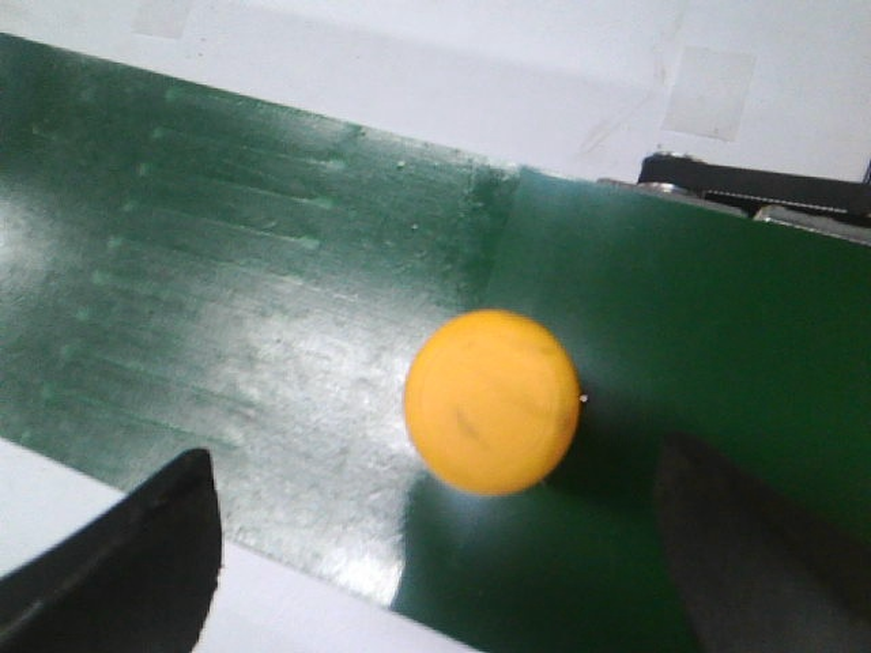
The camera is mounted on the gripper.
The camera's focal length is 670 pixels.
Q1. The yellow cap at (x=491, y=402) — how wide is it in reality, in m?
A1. About 0.041 m.

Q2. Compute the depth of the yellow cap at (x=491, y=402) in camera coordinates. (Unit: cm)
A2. Approximately 15.0 cm.

